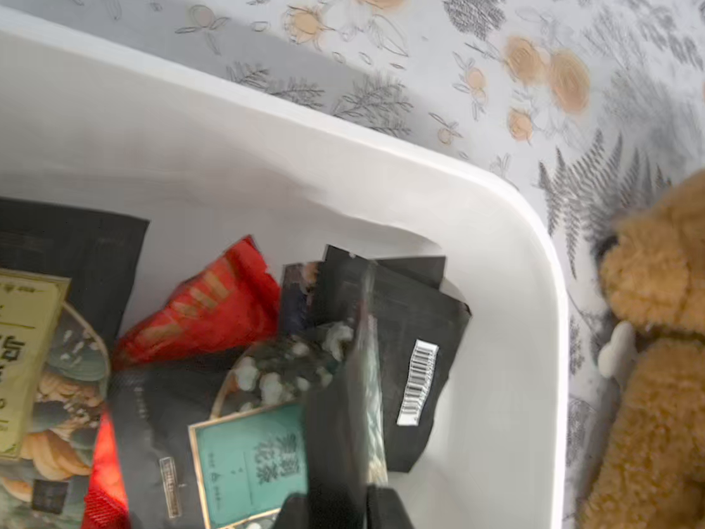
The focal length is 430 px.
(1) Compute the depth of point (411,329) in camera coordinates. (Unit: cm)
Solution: 18.5 centimetres, roughly.
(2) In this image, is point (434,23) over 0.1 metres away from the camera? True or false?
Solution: true
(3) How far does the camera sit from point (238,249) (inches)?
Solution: Approximately 6.1 inches.
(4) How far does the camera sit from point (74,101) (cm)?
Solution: Somewhere near 12.0 centimetres.
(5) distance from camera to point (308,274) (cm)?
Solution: I'd estimate 15.4 centimetres.
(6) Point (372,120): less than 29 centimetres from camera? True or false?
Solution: true
